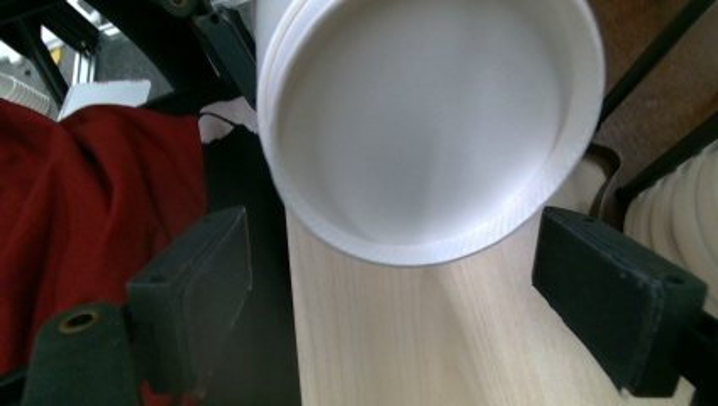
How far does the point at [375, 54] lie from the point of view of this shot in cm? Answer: 5.3 centimetres
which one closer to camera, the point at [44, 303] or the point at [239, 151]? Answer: The point at [44, 303]
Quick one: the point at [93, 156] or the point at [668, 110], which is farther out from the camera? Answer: The point at [93, 156]
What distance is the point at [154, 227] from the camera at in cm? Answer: 24.9 centimetres
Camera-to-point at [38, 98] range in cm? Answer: 110.7 centimetres
